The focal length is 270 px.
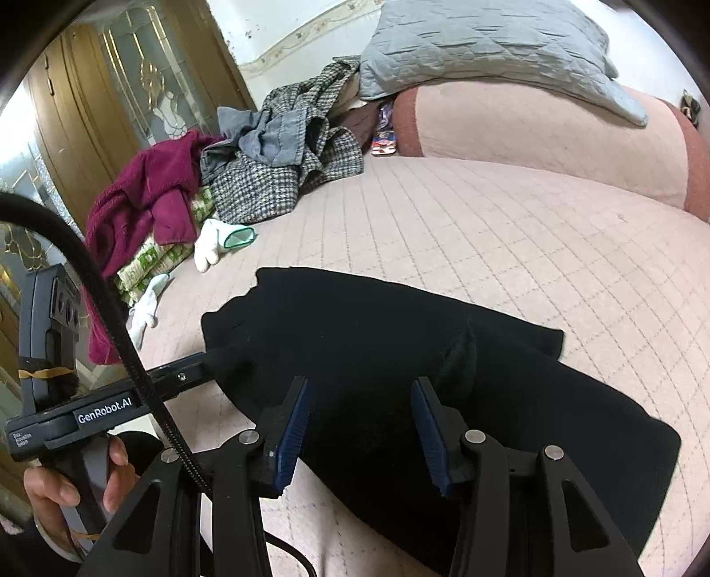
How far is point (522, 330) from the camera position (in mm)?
153

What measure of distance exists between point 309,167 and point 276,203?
96 millimetres

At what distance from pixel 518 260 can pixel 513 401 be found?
174 mm

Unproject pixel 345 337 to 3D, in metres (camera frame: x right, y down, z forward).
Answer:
(-0.007, 0.015, 0.189)

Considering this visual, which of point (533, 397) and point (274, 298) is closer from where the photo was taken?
point (533, 397)

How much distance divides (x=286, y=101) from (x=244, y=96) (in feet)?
2.373

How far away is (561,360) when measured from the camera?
15.6 centimetres

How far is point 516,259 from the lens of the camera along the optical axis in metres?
0.234

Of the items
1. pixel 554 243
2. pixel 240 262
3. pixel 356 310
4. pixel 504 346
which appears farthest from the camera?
pixel 240 262

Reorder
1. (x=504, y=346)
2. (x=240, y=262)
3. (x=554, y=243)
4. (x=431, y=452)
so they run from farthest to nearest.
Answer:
(x=240, y=262) → (x=554, y=243) → (x=504, y=346) → (x=431, y=452)

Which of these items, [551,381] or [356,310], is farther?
[356,310]

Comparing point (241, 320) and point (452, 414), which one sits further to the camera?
point (241, 320)

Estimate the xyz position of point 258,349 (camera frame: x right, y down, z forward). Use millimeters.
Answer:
(-78, 27, 208)

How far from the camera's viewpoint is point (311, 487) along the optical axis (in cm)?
14.9

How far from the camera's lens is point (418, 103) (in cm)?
47.7

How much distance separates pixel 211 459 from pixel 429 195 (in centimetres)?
40.8

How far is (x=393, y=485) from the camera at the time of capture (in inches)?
4.59

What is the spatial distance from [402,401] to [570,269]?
0.213m

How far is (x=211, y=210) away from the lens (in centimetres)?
51.8

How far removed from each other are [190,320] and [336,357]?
258 millimetres

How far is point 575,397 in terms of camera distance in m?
0.103

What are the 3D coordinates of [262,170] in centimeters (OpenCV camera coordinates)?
(-18.7, -29.0, 47.0)

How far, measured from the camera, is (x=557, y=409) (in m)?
0.104
